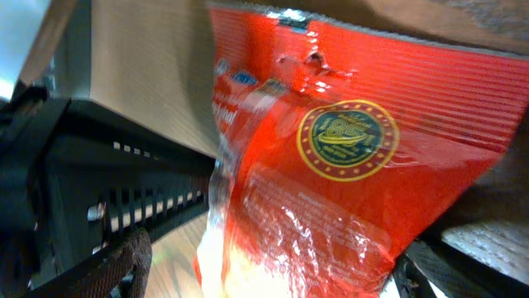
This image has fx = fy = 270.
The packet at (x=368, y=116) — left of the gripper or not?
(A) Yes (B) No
(B) No
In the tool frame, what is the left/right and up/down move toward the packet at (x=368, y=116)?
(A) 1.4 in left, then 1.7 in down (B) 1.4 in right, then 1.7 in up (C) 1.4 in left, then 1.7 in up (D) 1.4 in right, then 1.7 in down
(B) 1.4 in right, then 1.7 in up
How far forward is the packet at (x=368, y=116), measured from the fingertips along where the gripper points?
0.6 in.
